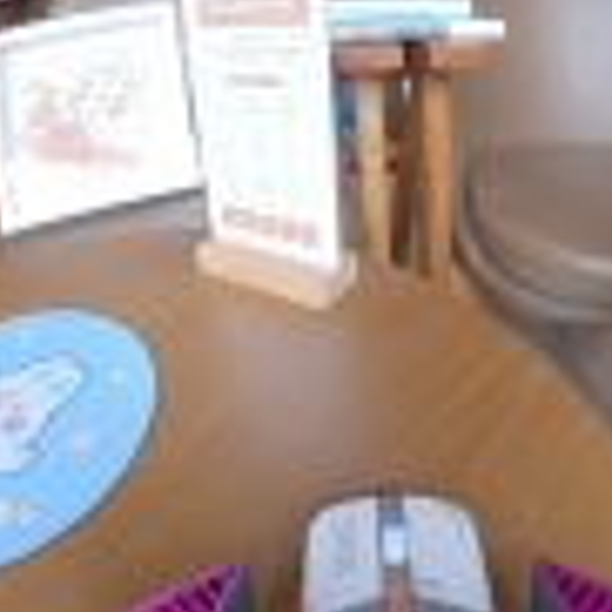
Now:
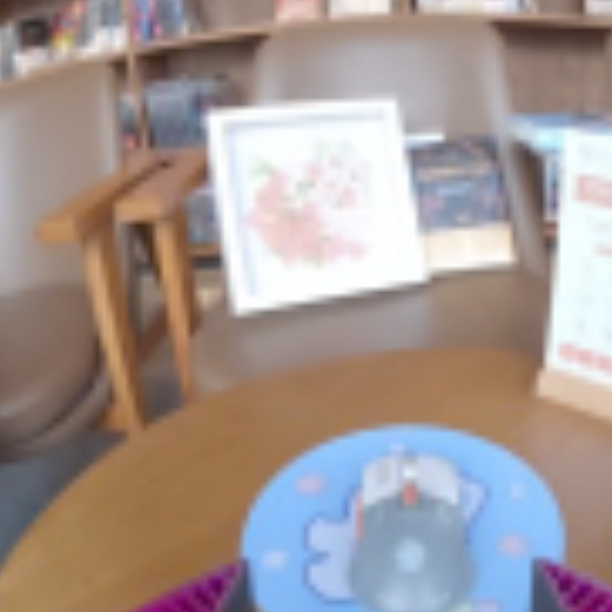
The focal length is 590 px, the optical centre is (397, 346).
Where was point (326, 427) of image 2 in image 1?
out of view
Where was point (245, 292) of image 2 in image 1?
[11, 211]
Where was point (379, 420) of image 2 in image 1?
[27, 309]
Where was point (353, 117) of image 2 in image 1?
[128, 25]
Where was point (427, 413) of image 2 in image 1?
[74, 299]
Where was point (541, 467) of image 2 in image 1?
[163, 349]
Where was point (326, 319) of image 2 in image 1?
[86, 230]
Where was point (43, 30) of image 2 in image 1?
out of view
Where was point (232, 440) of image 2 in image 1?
out of view
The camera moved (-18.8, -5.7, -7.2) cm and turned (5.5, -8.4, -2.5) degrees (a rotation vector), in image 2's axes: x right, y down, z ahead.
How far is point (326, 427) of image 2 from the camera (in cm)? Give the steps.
In image 1: out of view, so can't triangulate
Depth ≈ 45.0 cm
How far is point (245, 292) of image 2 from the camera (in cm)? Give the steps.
In image 1: (11, 211)
Lens distortion: too large to triangulate
Depth ≈ 78.1 cm
